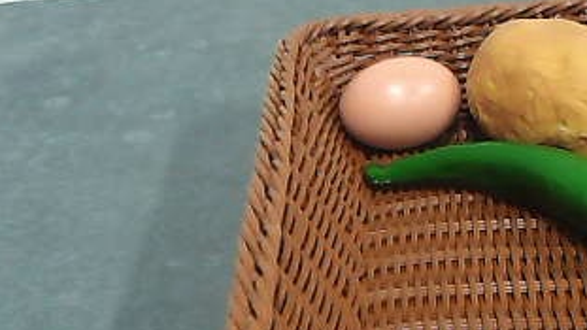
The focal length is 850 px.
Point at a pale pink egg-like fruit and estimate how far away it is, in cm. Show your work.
Position in the image: (402, 102)
Opposite edges: (340, 102), (459, 102)
Span in pixels = 459 - 340 = 119 px
True span: about 5.6 cm
Distance from the camera = focal length * true span / span in pixels = 850 * 5.6 / 119 = 40.0 cm
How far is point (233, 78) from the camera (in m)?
0.536
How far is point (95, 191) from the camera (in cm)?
42.4
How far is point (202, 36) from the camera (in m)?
0.605
